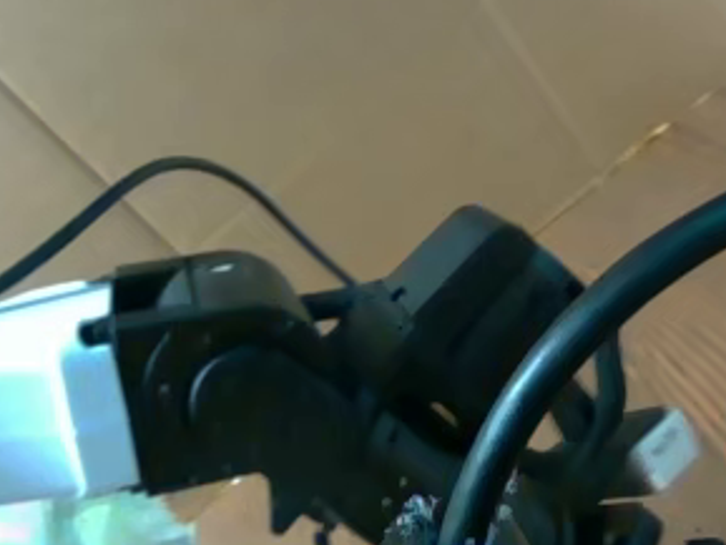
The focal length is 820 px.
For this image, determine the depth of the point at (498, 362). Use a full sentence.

In camera coordinates, the point at (498, 362) has a depth of 279 millimetres.

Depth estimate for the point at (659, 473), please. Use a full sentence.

Relative to the camera, the point at (659, 473) sits at a depth of 341 millimetres.

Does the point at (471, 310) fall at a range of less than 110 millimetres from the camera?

no

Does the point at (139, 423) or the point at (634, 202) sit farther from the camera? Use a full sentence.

Between the point at (634, 202) and the point at (139, 423), the one that lies farther from the camera is the point at (634, 202).

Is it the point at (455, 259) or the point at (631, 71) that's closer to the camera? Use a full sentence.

Comparing the point at (455, 259) and the point at (631, 71), the smaller distance from the camera belongs to the point at (455, 259).

